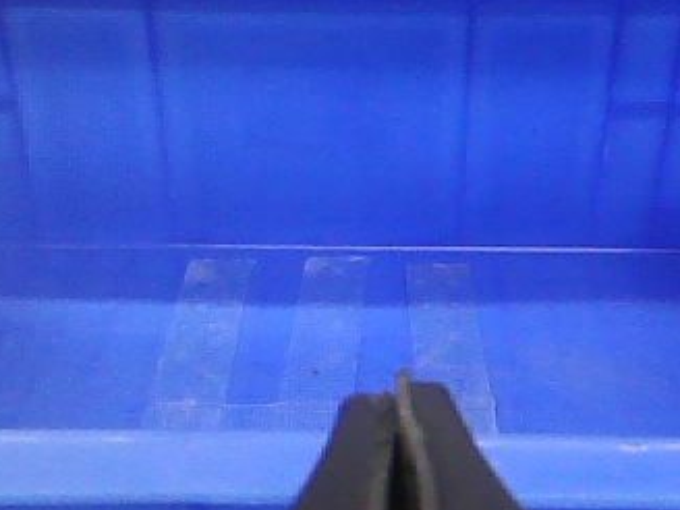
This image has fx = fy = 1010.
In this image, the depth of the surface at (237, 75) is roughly 44 centimeters.
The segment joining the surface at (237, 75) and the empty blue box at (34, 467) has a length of 30 centimeters.
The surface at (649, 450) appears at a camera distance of 16 centimeters.
